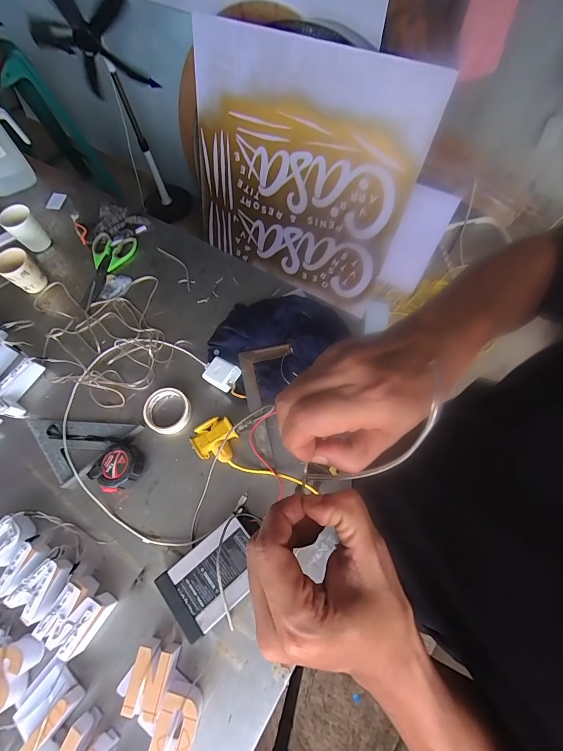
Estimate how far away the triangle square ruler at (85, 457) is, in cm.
66.4
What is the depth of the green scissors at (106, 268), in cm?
84.4
